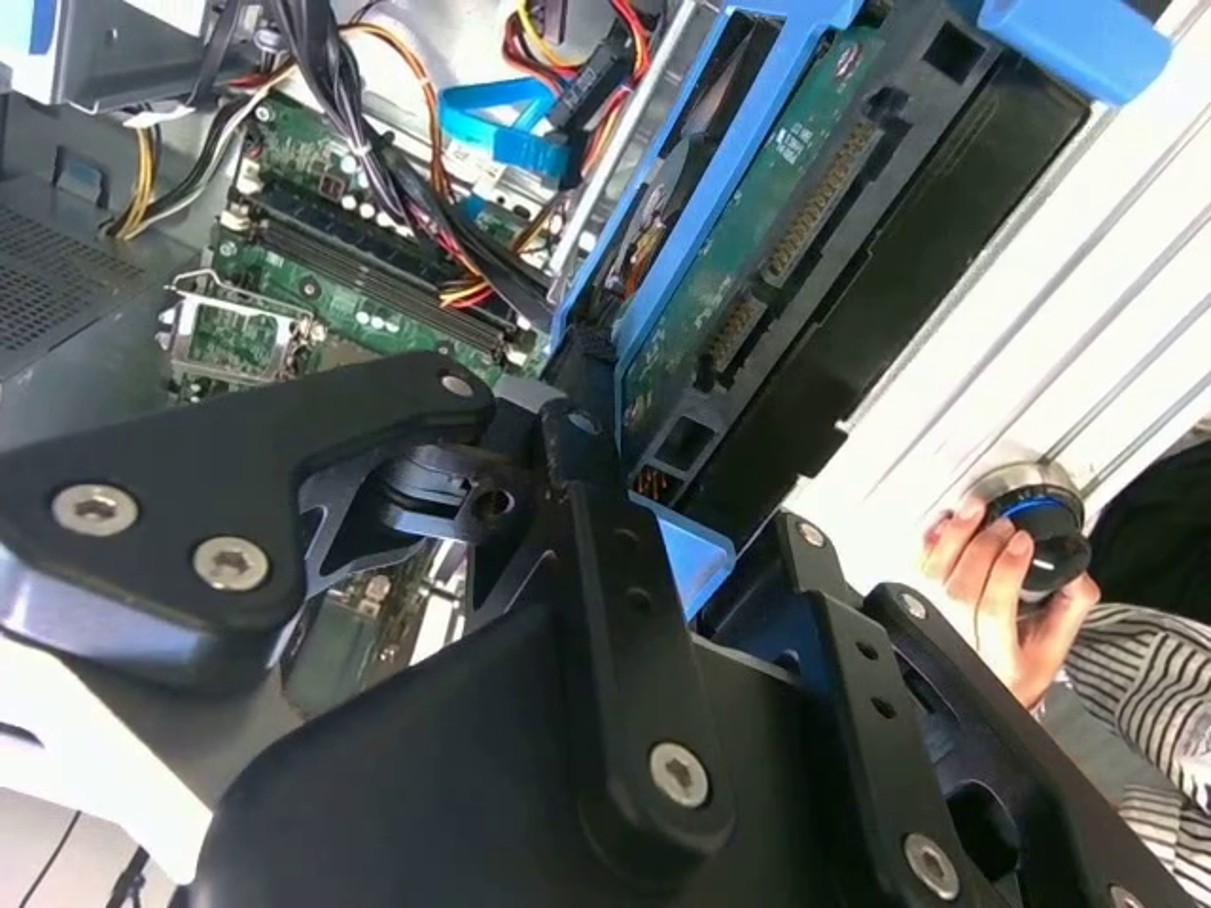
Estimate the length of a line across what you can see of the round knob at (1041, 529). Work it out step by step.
Actual size ≈ 7.3 cm
Edge pixels: (1012, 468), (1067, 582)
Size in the image = √((1067 - 1012)² + (582 - 468)²) = 127 px
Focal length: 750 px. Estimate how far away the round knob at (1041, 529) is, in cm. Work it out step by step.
Distance from the camera = focal length × actual size / size in the image = 750 × 7.3 / 127 = 43.1 cm
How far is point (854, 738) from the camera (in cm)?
7.6
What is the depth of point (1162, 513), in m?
0.671
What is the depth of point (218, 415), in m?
0.080
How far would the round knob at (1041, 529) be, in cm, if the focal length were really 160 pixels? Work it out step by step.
Distance from the camera = focal length × actual size / size in the image = 160 × 7.3 / 127 = 9.2 cm
